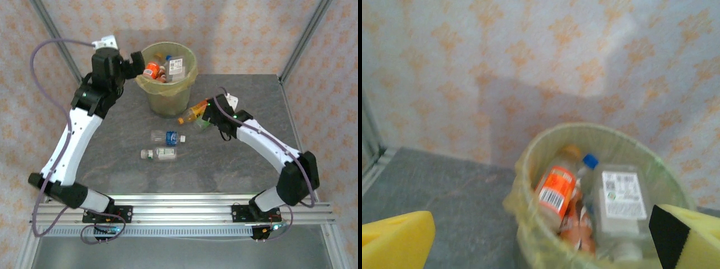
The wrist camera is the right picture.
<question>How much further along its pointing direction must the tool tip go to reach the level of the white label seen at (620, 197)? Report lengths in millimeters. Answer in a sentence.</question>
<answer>Measured along the approach axis, the fingertips are short of the white label seen at (620, 197) by 214 millimeters.</answer>
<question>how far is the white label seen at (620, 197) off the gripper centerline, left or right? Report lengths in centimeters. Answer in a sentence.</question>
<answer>Measured sideways from the fingers, the position of the white label seen at (620, 197) is 13.1 centimeters right.</answer>
